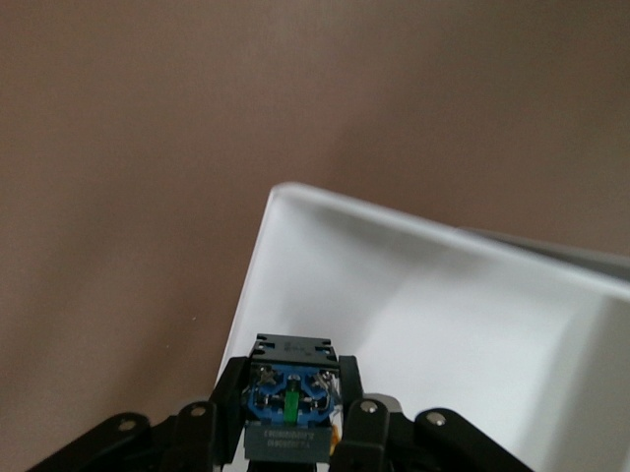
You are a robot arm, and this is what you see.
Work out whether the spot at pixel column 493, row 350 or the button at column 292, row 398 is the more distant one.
the spot at pixel column 493, row 350

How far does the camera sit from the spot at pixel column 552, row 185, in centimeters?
~36.8 cm

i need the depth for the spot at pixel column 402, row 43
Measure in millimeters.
~327 mm

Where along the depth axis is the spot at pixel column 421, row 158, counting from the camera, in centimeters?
~34.6 cm

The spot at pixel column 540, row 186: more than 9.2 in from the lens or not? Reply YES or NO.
YES

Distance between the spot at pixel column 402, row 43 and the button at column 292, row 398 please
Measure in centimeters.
~30.6 cm

